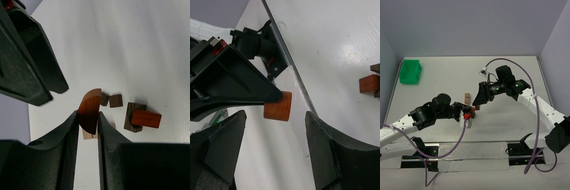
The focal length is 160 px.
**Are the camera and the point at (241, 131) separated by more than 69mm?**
yes

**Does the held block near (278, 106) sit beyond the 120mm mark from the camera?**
yes

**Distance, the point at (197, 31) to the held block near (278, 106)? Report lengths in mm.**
Straight line: 384mm.

